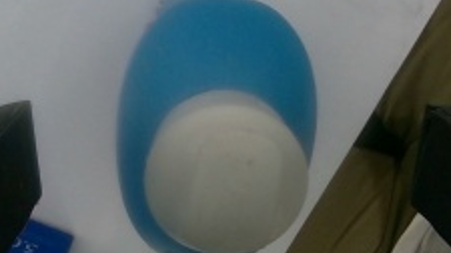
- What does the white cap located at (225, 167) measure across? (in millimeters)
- It's about 31 mm across.
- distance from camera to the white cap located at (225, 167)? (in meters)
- Roughly 0.081 m from the viewpoint.
